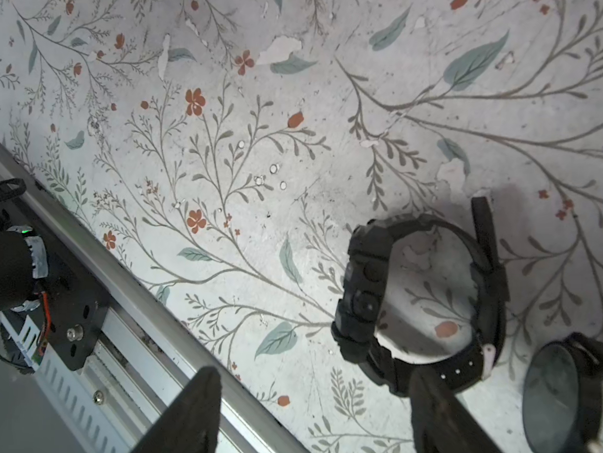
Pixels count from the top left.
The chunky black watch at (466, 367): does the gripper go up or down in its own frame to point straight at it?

down

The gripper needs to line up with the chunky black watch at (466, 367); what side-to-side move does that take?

right: 6.3 cm

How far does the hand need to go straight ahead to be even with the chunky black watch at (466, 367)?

3.3 cm

